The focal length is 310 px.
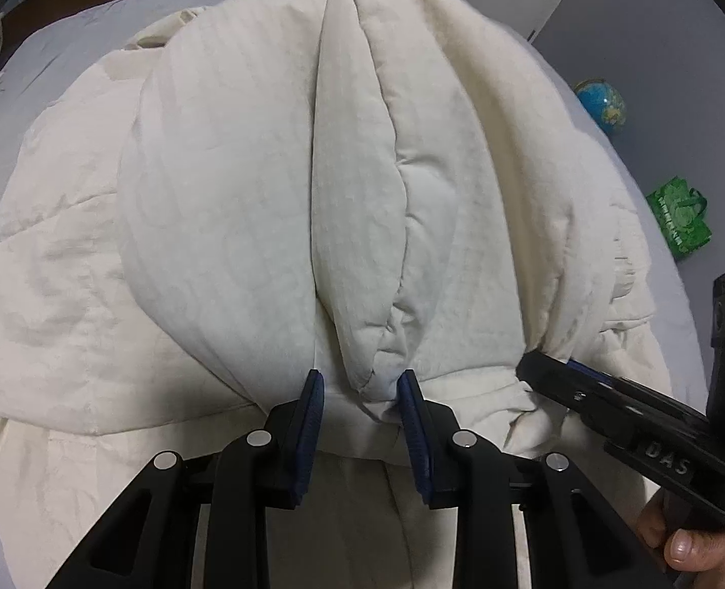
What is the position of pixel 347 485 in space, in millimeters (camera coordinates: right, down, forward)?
(-7, 93, 131)

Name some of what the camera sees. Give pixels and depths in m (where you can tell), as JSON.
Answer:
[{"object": "pale grey bed sheet", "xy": [57, 65]}, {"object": "blue globe", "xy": [601, 103]}, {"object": "green bag", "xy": [679, 217]}, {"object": "cream padded jacket", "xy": [219, 201], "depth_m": 0.100}]

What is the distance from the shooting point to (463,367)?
13.0 cm

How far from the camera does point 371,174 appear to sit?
0.316ft

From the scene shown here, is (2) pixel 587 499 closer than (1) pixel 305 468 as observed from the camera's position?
Yes

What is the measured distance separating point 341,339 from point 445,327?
0.046 meters

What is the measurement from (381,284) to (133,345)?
0.101m

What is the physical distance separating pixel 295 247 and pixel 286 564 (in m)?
0.143

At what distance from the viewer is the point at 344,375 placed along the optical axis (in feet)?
0.375

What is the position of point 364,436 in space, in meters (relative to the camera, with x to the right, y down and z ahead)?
(0.001, 0.056, 0.114)

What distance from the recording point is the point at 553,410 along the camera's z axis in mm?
133

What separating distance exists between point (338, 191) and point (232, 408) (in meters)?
0.094

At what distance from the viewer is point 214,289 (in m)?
0.100

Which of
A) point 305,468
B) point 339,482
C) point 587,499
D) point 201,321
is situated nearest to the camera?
point 587,499

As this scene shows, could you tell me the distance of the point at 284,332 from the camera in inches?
4.24

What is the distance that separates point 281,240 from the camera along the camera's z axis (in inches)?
4.19

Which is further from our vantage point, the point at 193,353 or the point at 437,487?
the point at 193,353

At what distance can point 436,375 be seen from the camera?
0.416ft
